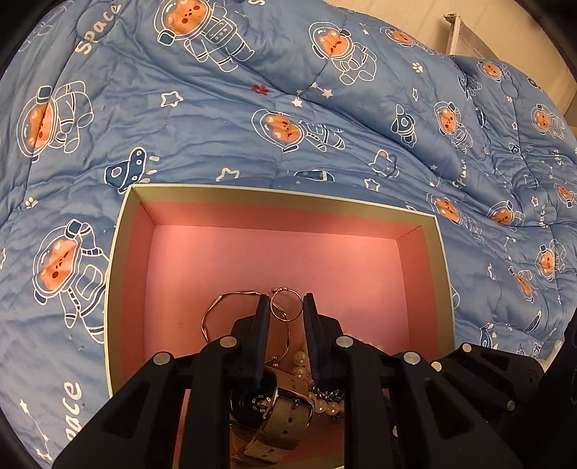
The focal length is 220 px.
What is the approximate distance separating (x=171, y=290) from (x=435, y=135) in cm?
40.8

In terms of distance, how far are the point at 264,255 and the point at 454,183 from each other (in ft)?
1.239

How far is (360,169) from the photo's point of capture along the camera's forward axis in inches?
10.02

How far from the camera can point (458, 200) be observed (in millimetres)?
312

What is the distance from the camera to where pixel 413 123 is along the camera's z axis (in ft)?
0.848

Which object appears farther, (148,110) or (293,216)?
(148,110)

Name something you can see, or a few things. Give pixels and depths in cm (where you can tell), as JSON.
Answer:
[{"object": "quilt", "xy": [216, 108], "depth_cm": 20.5}, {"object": "gold bangle", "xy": [213, 310]}, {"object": "pink-lined box", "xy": [281, 201], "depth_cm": 11.6}, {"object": "gold ring", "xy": [286, 307]}, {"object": "beige strap", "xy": [273, 414], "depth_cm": 6.6}]

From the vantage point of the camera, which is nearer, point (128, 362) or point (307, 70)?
point (128, 362)

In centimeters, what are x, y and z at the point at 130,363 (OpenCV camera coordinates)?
(-8.1, 6.2, 8.0)

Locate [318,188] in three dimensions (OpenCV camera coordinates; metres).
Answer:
(0.029, -0.051, 0.204)

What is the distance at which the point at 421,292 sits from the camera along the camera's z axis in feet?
0.478

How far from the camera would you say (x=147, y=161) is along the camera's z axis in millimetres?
171

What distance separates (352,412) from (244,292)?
98 mm

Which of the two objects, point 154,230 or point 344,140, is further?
point 344,140

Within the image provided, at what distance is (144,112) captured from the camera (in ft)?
0.550

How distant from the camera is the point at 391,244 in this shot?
176mm

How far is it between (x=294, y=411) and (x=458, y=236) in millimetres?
266

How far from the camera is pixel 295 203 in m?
0.119
